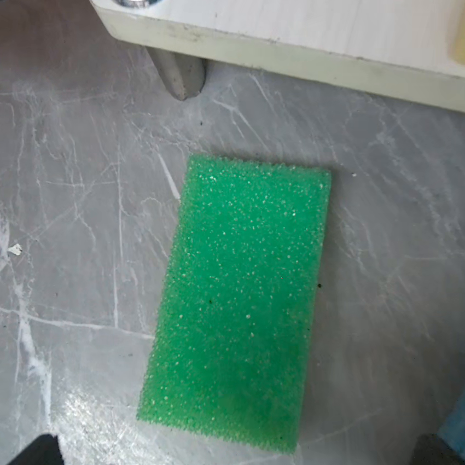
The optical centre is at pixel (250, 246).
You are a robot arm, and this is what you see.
Assuming the axes x forward, y left, z up, what is the location of the green sponge in cm relative to the camera?
(16.1, 0.2, -2.3)
